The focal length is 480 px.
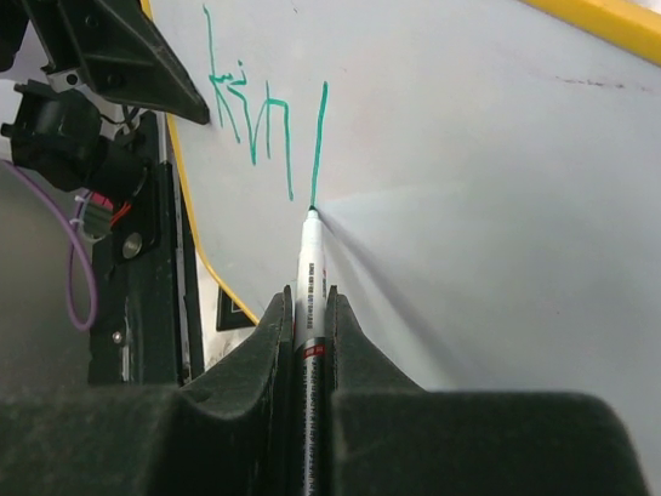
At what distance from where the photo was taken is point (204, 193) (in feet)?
0.941

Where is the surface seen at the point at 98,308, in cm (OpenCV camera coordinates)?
(-25.8, 6.7, 53.0)

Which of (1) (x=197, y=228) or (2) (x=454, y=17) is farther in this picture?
(1) (x=197, y=228)

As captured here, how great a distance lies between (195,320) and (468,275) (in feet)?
1.212

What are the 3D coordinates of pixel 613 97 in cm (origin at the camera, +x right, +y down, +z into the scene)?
(5.6, -3.0, 9.2)

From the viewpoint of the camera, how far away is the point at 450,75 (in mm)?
118

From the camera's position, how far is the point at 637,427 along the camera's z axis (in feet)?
0.428

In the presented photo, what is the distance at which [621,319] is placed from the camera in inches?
4.59

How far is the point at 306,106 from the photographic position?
16.7cm

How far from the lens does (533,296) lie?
0.441ft

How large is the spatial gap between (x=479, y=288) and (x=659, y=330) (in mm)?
50

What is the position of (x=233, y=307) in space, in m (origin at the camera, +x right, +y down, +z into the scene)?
(-0.083, 0.051, 0.410)

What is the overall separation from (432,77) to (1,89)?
46.0 centimetres

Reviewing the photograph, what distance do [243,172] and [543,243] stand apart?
0.498 feet

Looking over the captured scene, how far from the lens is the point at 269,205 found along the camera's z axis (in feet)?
0.750

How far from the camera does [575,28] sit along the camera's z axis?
91mm

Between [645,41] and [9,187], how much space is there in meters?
0.873

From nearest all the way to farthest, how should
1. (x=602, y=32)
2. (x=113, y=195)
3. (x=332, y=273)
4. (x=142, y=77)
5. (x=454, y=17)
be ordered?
1. (x=602, y=32)
2. (x=454, y=17)
3. (x=332, y=273)
4. (x=142, y=77)
5. (x=113, y=195)

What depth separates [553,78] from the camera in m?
0.099

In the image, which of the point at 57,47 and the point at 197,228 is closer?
the point at 57,47

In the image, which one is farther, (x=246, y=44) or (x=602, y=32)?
(x=246, y=44)

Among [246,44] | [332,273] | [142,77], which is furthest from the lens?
[142,77]

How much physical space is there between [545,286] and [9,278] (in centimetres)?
72.9
